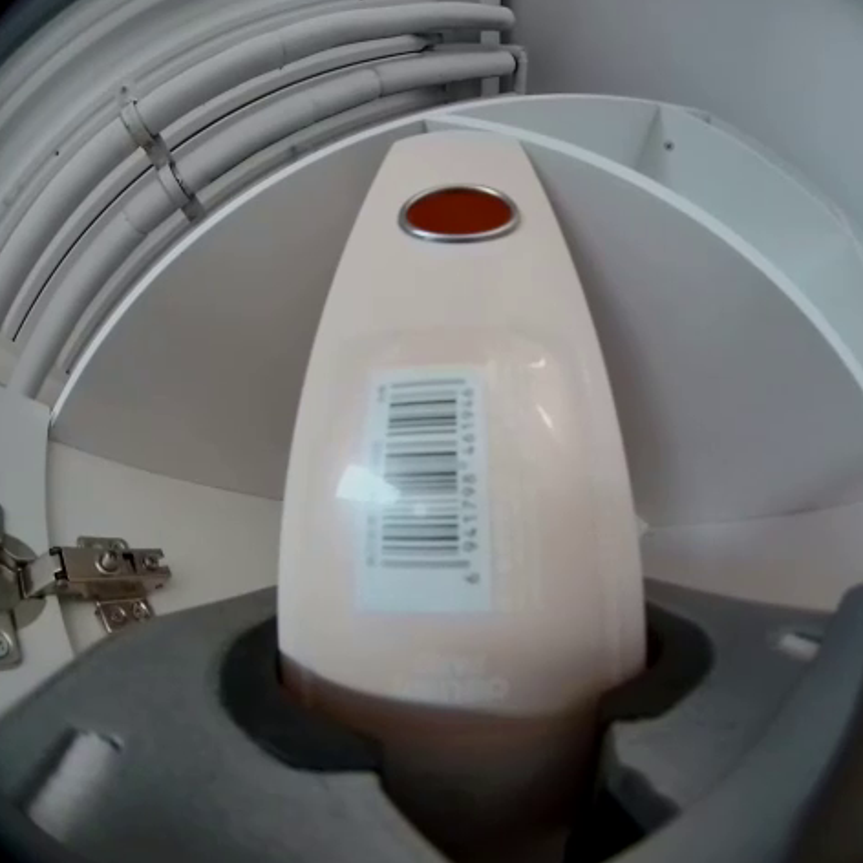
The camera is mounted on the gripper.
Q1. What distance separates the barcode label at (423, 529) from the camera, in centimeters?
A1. The depth is 6.7 cm.

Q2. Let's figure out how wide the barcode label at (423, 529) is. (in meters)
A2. About 0.030 m, judging by the image.

